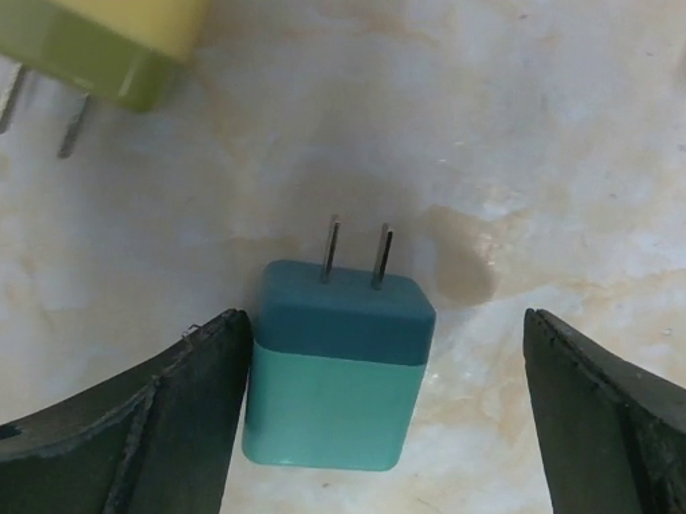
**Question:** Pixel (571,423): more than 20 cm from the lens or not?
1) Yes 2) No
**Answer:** 2) No

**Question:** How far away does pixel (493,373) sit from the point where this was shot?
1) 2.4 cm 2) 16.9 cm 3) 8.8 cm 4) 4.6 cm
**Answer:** 2) 16.9 cm

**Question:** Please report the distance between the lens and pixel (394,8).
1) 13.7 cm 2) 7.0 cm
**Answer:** 1) 13.7 cm

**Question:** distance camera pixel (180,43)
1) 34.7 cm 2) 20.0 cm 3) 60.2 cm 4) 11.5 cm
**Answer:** 4) 11.5 cm

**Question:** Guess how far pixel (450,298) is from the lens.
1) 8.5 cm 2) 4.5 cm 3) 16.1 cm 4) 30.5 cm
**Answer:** 3) 16.1 cm

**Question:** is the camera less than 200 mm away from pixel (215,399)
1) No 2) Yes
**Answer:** 2) Yes

